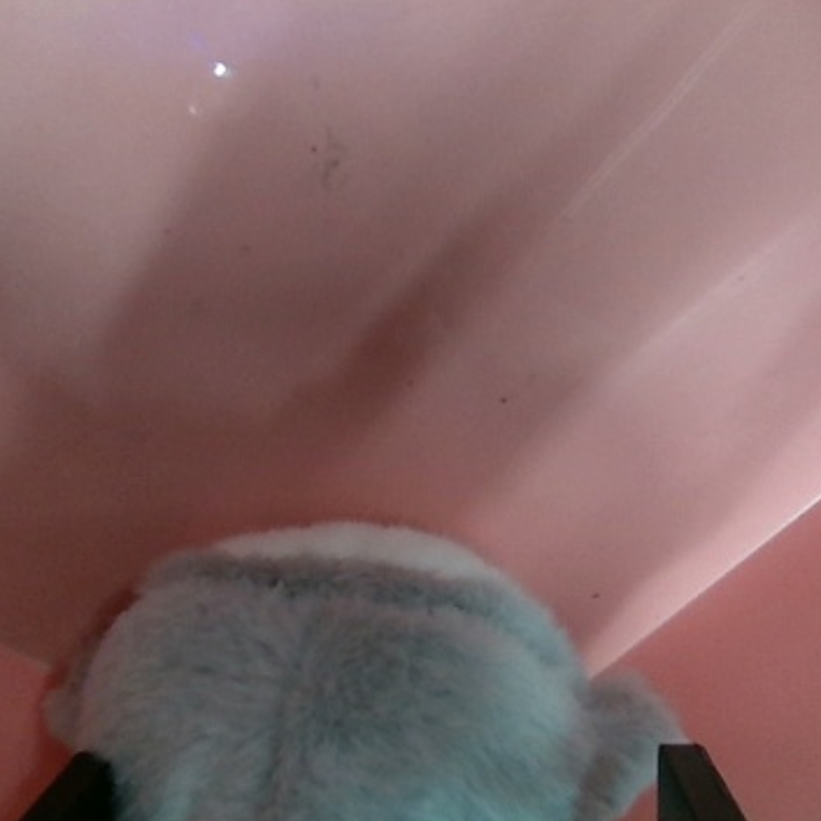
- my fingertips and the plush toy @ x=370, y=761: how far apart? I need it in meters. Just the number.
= 0.030
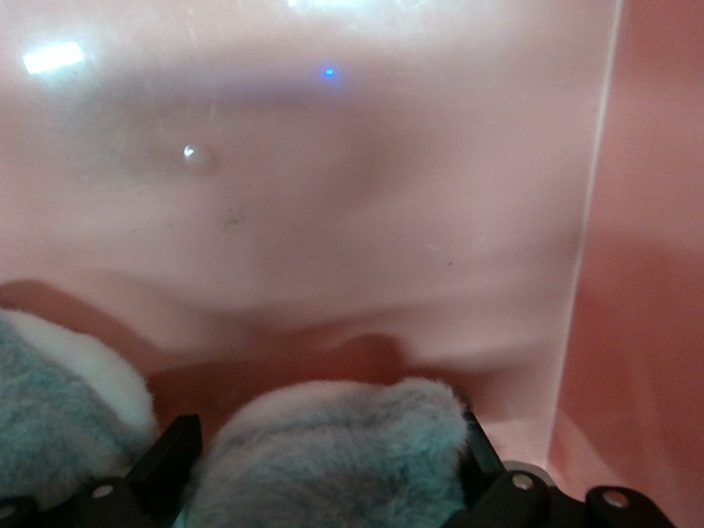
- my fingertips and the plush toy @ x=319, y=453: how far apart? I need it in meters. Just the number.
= 0.040
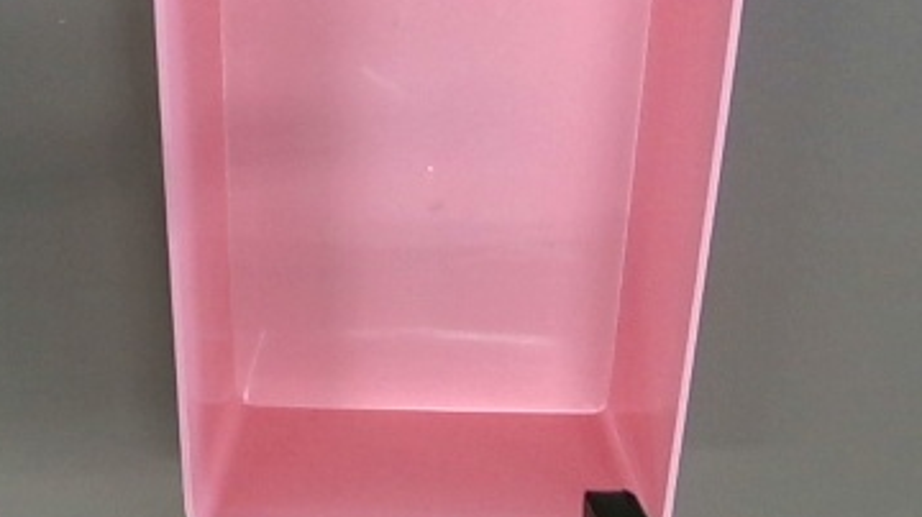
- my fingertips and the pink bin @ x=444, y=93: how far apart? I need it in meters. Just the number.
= 0.372
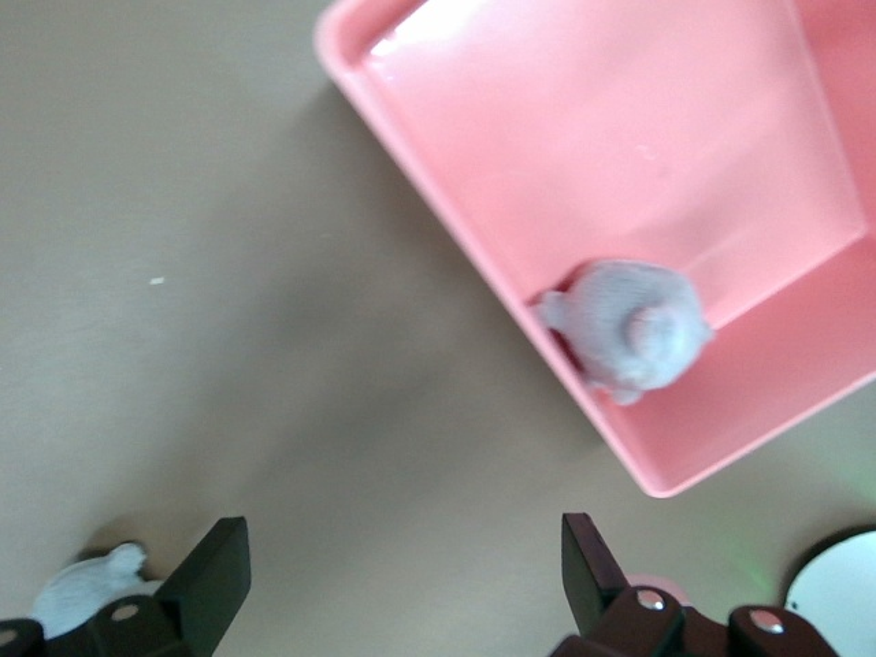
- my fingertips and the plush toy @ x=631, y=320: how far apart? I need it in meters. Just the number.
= 0.203
